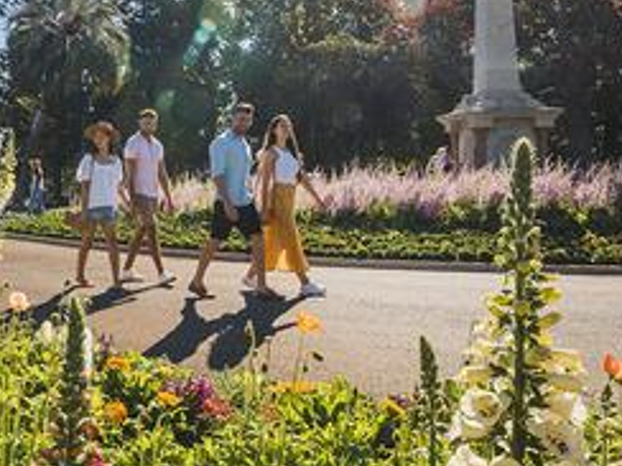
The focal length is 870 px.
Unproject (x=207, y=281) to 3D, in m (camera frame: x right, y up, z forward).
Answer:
(-1.40, -0.65, 11.65)

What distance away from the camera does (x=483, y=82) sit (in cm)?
2419

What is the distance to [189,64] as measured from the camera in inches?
2148

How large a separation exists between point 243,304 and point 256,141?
119 feet

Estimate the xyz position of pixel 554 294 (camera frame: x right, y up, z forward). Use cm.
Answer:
(47, -12, 187)

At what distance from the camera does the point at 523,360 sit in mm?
1906

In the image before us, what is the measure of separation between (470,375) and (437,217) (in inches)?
662

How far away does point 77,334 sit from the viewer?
1.42 m

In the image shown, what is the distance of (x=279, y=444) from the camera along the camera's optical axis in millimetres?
3744

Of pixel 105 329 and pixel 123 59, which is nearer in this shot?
pixel 105 329

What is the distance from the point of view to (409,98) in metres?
45.6

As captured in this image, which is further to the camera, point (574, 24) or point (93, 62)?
point (93, 62)

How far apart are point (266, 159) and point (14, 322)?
4693mm

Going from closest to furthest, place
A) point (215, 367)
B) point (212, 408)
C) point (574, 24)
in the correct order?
point (212, 408) → point (215, 367) → point (574, 24)

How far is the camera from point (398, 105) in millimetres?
46003

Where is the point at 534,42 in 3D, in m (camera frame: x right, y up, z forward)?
(9.17, 8.17, 38.91)

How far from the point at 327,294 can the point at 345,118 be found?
36.2 m

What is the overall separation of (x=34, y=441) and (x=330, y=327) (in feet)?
17.2

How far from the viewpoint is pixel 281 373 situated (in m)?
6.42

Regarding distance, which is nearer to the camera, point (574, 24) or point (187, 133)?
point (574, 24)

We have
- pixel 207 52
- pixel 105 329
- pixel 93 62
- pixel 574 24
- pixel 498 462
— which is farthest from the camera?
pixel 207 52

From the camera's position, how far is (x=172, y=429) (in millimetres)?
4573

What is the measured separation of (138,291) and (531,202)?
29.5ft
